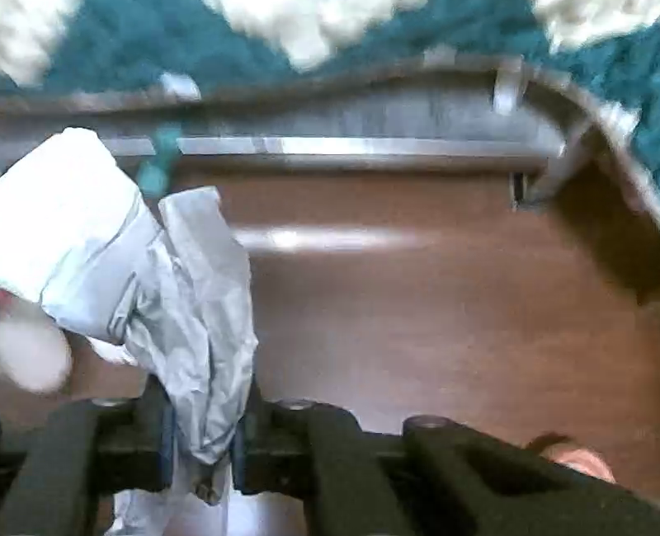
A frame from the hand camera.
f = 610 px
- Euclidean the metal bed rail at (341, 145)–the surface at (452, 110) (inches): 3.2
- measured distance the surface at (285, 55) to the crumpled grey plastic bag at (134, 281) (inches): 7.1
- depth order the crumpled grey plastic bag at (134, 281) vs the metal bed rail at (341, 145) - farther: metal bed rail
- farther one between the surface at (220, 256) and the surface at (431, 28): surface at (431, 28)
- true distance the surface at (122, 297) to the surface at (220, 256) (inches): 0.9
- the surface at (576, 204) distance from lens (inches): 20.1
- nearest pick (the surface at (122, 297), the surface at (487, 343)): surface at (122, 297)
- d_depth(the surface at (452, 110), the surface at (285, 55)) (inches): 5.4
